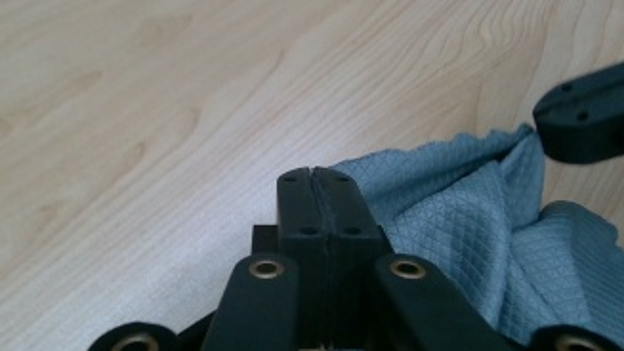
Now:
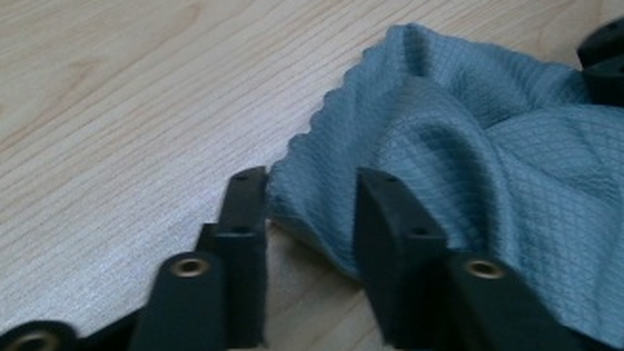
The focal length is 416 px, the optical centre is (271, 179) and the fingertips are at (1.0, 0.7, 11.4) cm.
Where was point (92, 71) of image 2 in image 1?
[56, 213]
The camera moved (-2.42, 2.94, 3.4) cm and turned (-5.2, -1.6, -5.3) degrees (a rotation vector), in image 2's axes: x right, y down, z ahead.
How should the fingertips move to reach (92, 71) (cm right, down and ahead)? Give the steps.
Same point in image 1: (56, 213)
Lens distortion: small
Corrected for the turn = (56, 213) rotated by (5.2, 1.6, 5.3) degrees = (70, 156)
Parallax in y = 156 - 71 = 85 px
Pixels from centre = 156 - 179 = -23 px
Depth = (focal length · move down - pixels from centre · move ahead) / parallax = (416 · 2.94 - (-23) · 3.4) / 85 = (1223.04 - (-78.2)) / 85 = 1301.24 / 85 = 15.3 cm
Right of the camera = (x - centre x) · depth / focal length = (92 - 271) · 15.3 / 416 = -6.6 cm
Down from the camera = (y - centre y) · depth / focal length = (71 - 179) · 15.3 / 416 = -4.0 cm
Offset = (right, down, depth) - fingertips = (-6.6, -4.0, 15.3) - (1.0, 0.7, 11.4) = (-7.6, -4.7, 3.9) cm
Between the fingers? no
